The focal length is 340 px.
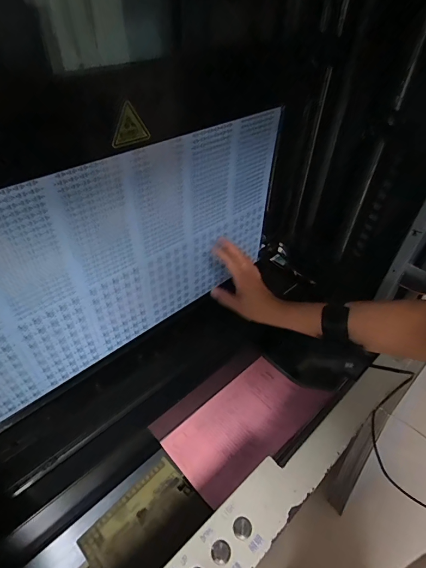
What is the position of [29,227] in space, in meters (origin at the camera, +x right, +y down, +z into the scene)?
(-0.208, -0.064, 0.381)

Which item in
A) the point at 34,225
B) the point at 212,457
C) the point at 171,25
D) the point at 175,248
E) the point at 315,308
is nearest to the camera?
the point at 34,225

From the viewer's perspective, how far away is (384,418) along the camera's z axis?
0.767m

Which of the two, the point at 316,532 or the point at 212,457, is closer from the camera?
the point at 212,457

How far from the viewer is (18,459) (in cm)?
55.5

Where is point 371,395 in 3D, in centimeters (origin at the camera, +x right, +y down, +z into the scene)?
(26.7, 18.7, 56.7)

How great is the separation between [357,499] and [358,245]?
3.171ft

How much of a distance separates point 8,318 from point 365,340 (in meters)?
0.471

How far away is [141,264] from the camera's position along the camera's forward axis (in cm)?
53.8

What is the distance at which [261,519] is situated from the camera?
0.457 meters

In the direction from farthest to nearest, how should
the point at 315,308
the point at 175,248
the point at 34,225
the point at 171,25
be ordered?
1. the point at 171,25
2. the point at 175,248
3. the point at 315,308
4. the point at 34,225

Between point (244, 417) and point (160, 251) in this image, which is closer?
point (160, 251)

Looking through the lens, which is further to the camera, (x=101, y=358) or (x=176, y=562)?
(x=101, y=358)

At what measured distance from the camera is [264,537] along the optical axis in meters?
0.443

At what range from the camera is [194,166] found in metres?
0.510

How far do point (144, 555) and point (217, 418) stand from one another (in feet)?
0.823

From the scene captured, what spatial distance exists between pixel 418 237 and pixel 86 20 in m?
0.845

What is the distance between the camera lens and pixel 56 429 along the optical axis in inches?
23.59

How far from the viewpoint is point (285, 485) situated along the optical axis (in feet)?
1.592

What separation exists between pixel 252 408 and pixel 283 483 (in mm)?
230

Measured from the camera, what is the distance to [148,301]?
600 mm

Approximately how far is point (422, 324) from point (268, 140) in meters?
0.382

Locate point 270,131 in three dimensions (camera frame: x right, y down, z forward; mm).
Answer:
(98, -261, 578)
